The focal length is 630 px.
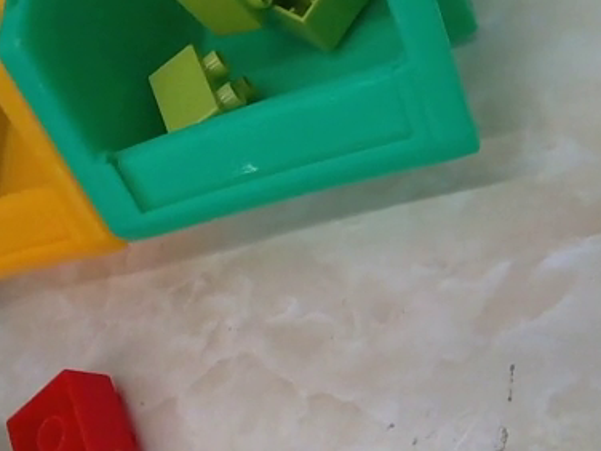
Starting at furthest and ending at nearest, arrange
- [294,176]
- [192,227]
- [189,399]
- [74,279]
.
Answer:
1. [74,279]
2. [192,227]
3. [189,399]
4. [294,176]

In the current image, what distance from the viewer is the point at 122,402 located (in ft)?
0.757

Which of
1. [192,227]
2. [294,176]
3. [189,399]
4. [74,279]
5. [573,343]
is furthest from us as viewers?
[74,279]

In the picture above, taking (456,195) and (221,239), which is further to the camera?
(221,239)

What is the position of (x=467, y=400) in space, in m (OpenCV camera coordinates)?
(0.045, 0.047, 0.165)

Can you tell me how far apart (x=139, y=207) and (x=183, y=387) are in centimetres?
6.5

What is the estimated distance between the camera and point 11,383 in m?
0.267

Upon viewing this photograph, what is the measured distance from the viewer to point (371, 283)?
7.54 inches

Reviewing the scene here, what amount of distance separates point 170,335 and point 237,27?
10.9cm

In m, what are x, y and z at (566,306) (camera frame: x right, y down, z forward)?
(0.070, 0.021, 0.158)

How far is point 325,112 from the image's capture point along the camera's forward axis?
168 millimetres

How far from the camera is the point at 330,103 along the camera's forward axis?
167mm

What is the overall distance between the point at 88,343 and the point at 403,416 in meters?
0.135

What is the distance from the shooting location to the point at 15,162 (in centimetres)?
30.7

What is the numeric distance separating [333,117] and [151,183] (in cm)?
6.2

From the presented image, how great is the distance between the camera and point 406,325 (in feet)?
0.594

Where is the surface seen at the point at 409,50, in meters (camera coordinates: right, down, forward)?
(0.026, -0.042, 0.149)

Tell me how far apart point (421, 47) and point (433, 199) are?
0.055 meters

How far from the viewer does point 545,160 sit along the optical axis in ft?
0.570

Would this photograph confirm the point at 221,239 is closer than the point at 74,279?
Yes

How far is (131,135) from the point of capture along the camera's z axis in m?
0.210

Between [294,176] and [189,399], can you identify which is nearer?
[294,176]

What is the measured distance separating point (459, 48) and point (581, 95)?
44 mm
